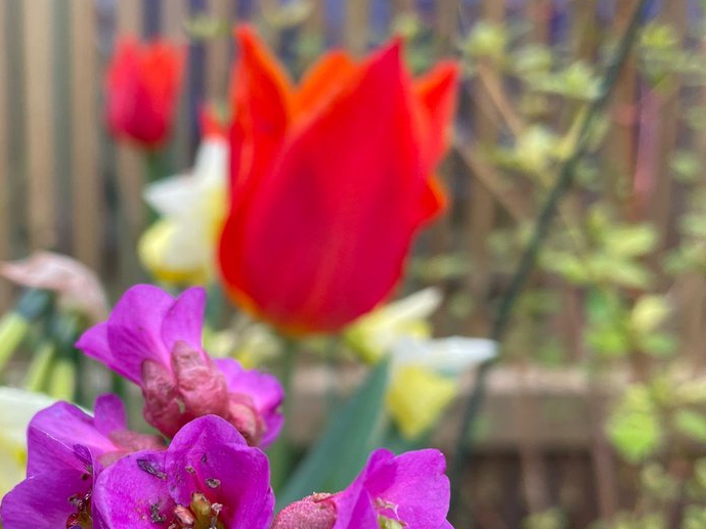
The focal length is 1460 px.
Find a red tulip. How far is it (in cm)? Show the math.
Position in the image: (327, 182)
Edges: (281, 327), (392, 42)
Span in pixels = √((392 − 281)² + (327 − 42)²) = 306 px
Actual span ≈ 6.4 cm
Distance from the camera = focal length × actual span ÷ span in pixels = 1460 × 6.4 ÷ 306 = 30.5 cm
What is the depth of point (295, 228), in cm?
30.4
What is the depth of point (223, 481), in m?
0.187
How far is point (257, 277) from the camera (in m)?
0.315
